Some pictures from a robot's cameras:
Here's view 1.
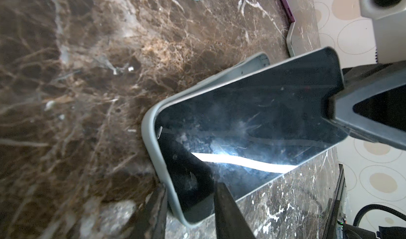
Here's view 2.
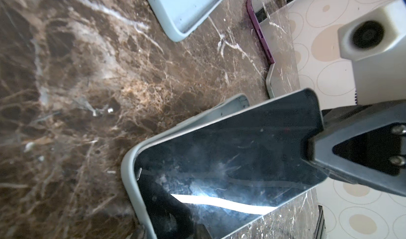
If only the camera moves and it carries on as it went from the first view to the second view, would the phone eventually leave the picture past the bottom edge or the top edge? the bottom edge
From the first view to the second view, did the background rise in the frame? no
